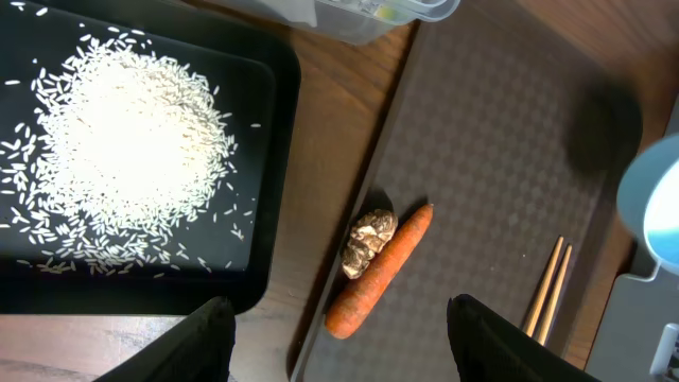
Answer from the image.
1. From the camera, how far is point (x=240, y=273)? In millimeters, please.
Approx. 264 mm.
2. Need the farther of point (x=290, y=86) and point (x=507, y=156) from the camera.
Point (x=507, y=156).
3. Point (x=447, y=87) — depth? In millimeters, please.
Approx. 308 mm.
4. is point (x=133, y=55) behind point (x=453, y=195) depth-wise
No.
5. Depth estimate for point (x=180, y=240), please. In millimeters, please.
Approx. 247 mm.
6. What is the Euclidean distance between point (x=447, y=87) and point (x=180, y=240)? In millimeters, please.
Approx. 253 mm.
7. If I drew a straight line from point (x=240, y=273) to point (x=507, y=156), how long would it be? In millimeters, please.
Approx. 271 mm.
